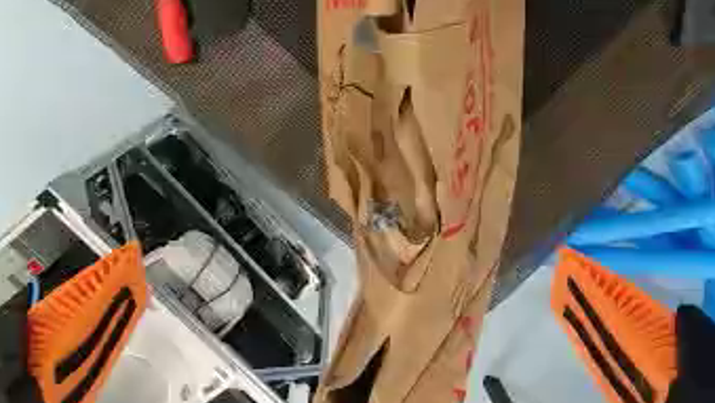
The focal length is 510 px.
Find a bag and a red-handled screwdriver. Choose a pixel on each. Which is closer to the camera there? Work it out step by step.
Bag: pixel (399, 58), depth ≈ 20.3 cm
Red-handled screwdriver: pixel (169, 5), depth ≈ 47.2 cm
Comparison: 20.3 < 47.2
Closer: bag
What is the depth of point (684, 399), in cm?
11.2
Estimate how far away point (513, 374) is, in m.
1.42
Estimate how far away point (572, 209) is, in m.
0.57
